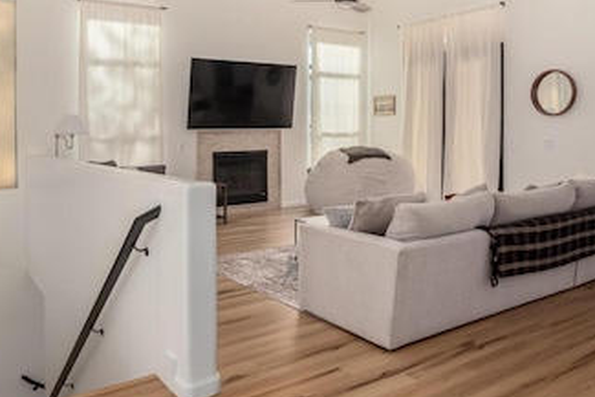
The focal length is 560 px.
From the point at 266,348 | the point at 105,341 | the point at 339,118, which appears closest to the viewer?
the point at 266,348

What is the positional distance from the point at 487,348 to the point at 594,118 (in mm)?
3856

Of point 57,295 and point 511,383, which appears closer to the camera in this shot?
point 511,383

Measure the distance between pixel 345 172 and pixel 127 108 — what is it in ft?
9.33

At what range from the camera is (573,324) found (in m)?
3.59

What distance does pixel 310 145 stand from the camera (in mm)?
8764

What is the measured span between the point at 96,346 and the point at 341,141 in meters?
5.65

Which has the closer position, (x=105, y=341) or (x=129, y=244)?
(x=129, y=244)

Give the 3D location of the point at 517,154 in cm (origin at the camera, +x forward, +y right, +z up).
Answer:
(691, 276, 56)

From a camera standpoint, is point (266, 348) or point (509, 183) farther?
point (509, 183)

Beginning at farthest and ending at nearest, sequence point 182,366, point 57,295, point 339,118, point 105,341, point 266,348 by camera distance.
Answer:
point 339,118 > point 57,295 > point 105,341 > point 266,348 > point 182,366

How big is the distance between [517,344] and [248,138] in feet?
18.1

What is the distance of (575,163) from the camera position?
622cm

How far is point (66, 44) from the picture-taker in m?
6.65

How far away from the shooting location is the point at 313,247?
12.5 ft

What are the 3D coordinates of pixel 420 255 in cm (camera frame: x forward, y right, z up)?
(323, 71, -31)

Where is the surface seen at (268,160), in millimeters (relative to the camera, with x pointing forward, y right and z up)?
(8382, -422, 595)

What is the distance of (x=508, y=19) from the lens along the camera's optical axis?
6.78 m

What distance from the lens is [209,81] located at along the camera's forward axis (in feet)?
24.9

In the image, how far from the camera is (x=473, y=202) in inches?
141

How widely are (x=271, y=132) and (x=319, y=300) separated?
15.9ft

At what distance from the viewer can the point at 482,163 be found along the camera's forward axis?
286 inches

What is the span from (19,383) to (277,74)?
16.3 ft
